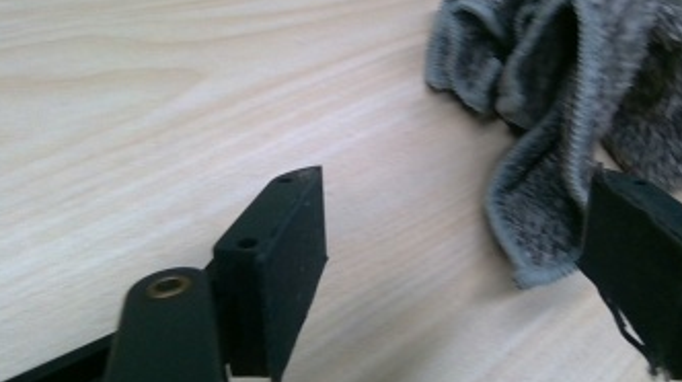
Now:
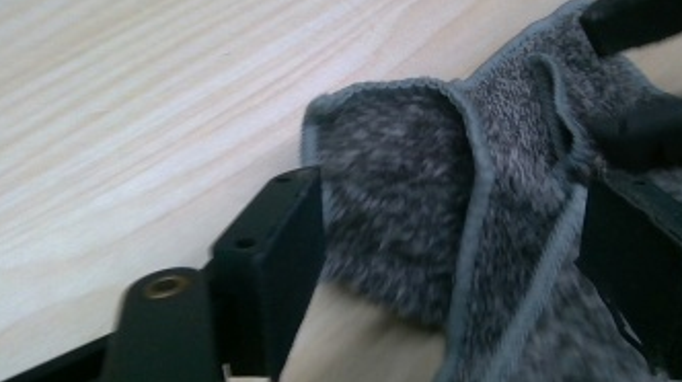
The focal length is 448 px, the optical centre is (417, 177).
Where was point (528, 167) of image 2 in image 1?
moved
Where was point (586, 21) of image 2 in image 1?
moved
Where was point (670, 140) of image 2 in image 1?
moved
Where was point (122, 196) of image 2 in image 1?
[208, 15]
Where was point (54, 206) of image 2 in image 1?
[152, 7]
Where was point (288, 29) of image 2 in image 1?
out of view
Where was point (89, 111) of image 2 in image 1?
out of view
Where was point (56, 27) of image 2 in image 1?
out of view
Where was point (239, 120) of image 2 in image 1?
out of view
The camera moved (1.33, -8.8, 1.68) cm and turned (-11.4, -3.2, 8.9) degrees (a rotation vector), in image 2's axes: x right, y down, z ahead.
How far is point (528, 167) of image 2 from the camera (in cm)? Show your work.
Match in image 1: it moved, so can't triangulate
Depth ≈ 16.2 cm
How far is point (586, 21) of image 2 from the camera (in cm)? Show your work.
Match in image 1: it moved, so can't triangulate
Depth ≈ 15.6 cm
